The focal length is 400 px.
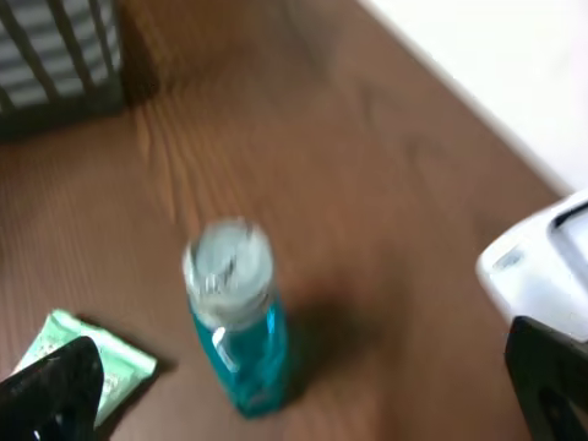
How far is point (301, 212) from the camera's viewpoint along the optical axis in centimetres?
35.3

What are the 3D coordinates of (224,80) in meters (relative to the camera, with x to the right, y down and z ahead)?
(-0.075, -0.153, 0.433)

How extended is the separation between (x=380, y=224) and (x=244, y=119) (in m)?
0.174

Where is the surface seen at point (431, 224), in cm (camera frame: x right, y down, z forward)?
(12.3, 0.4, 35.5)

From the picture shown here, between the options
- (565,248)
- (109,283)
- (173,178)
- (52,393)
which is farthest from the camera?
(173,178)

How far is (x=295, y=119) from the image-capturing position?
0.411 metres

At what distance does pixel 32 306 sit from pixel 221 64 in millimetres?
306

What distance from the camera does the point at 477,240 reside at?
0.350 meters

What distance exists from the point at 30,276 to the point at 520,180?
0.442 m

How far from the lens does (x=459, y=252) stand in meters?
0.342

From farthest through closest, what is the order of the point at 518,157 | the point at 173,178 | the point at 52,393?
1. the point at 518,157
2. the point at 173,178
3. the point at 52,393

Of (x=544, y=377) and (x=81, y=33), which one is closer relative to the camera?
(x=544, y=377)

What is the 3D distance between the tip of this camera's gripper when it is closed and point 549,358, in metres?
0.054

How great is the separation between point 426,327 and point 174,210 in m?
0.228

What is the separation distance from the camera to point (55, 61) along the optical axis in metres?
0.317

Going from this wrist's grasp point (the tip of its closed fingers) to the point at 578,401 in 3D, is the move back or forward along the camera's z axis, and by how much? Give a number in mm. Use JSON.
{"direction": "back", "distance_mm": 23}

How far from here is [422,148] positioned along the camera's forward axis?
0.403 meters

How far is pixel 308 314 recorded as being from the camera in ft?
1.000

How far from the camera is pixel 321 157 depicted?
0.388 meters

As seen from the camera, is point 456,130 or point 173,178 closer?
point 173,178

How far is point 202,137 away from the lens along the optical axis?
1.273ft

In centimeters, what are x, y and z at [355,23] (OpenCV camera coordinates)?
(8.0, -25.3, 50.9)

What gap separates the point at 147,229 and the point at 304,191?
140 mm

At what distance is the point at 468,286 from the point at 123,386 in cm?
26.8

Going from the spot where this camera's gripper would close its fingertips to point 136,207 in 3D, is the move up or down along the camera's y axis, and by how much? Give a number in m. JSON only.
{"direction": "up", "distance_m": 0.046}

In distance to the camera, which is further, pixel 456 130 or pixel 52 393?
pixel 456 130

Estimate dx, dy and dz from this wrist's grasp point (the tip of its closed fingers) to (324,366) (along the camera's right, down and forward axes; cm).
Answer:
(2.2, 7.1, 19.1)
